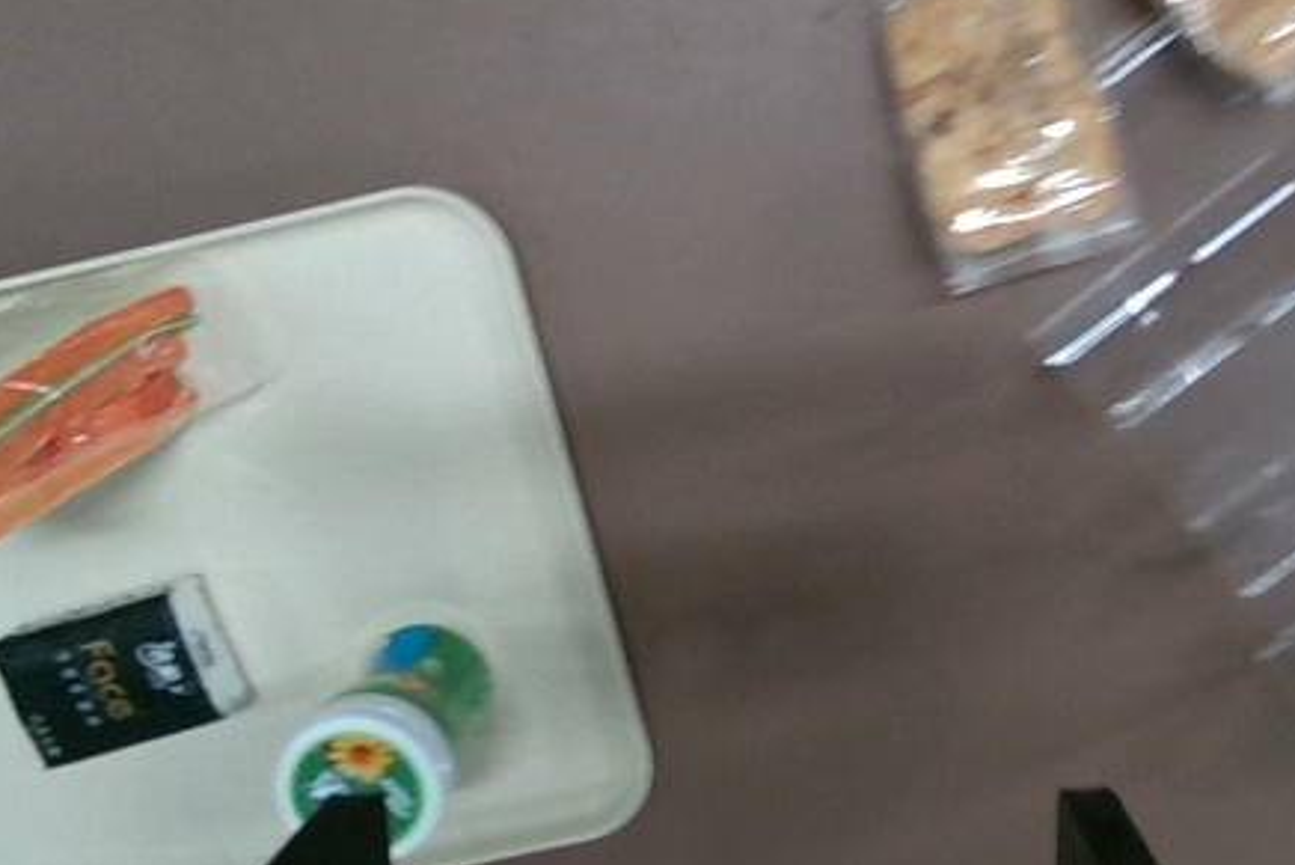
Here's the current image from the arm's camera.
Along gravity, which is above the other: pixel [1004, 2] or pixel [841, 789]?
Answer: Pixel [1004, 2] is higher.
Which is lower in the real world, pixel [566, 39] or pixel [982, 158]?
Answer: Pixel [566, 39] is lower.
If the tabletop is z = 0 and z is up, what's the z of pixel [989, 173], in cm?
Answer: Its height is 5.2cm.
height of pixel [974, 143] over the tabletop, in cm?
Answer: It's 4.8cm up.
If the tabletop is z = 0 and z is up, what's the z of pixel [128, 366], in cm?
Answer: It's 2.9cm up.
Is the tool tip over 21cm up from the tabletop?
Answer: Yes
